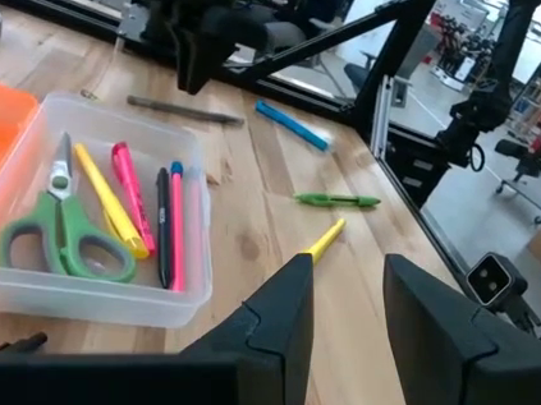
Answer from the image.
Input: From the camera's viewpoint, would 'go left of the pink marker at column 178, row 271' be a good hint for finding the green-handled scissors?
Output: Yes
Input: If the photo were read like a map with north at the top, which of the pink marker at column 178, row 271 or the green-handled scissors would be further north?
Output: The green-handled scissors
Input: In the camera image, which way does the gripper travel when it goes straight from the pink marker at column 178, row 271 over to the green-handled scissors: left or right?
Output: Left
Input: From the camera's perspective, if the gripper moves sideways to knock the yellow marker at column 122, row 226 aside, is the gripper side farthest from the yellow marker at column 122, row 226 its left or right?
Output: Right
